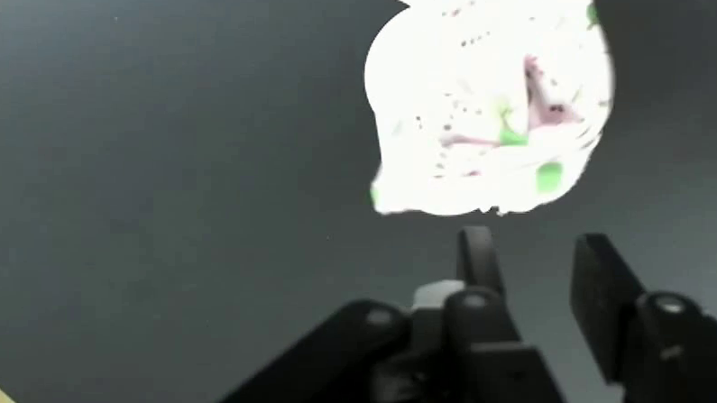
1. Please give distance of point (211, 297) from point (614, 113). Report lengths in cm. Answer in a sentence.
Point (614, 113) lies at a distance from point (211, 297) of about 31 centimeters.
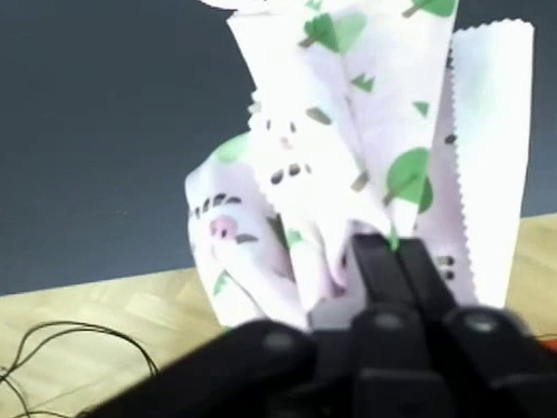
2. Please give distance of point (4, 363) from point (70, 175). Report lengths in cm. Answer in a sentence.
Point (70, 175) lies at a distance from point (4, 363) of about 173 centimeters.
